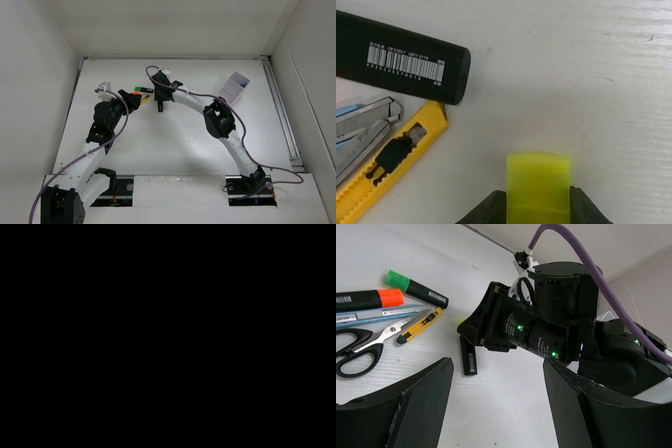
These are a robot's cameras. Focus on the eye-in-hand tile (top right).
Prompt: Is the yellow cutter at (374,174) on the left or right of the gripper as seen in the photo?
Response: left

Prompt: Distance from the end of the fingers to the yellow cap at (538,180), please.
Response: approx. 0.6 inches

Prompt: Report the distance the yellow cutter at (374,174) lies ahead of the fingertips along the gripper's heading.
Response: approx. 0.6 inches

